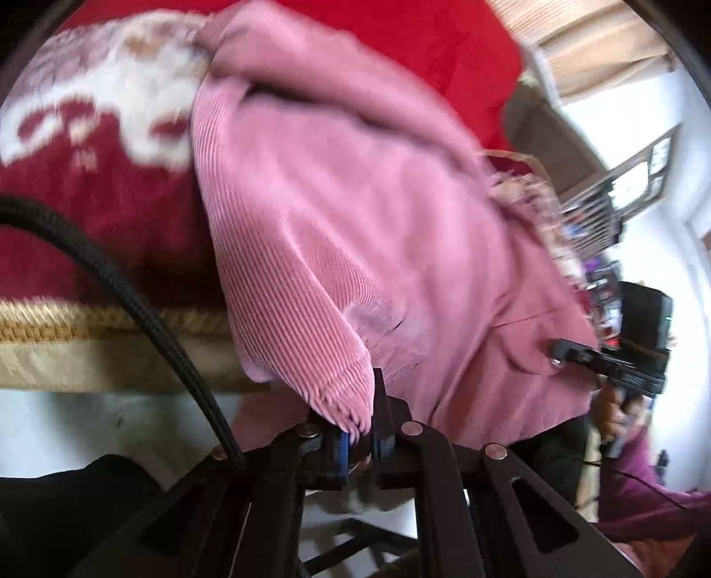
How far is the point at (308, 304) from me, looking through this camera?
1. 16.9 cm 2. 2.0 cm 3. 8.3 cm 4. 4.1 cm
3
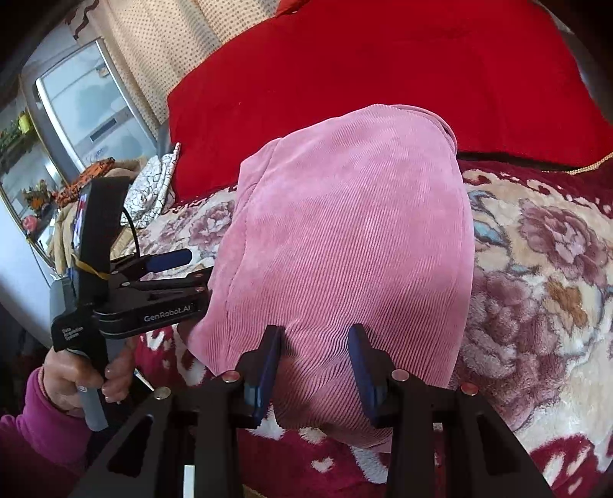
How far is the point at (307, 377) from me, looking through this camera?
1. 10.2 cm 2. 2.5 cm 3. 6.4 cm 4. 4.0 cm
1
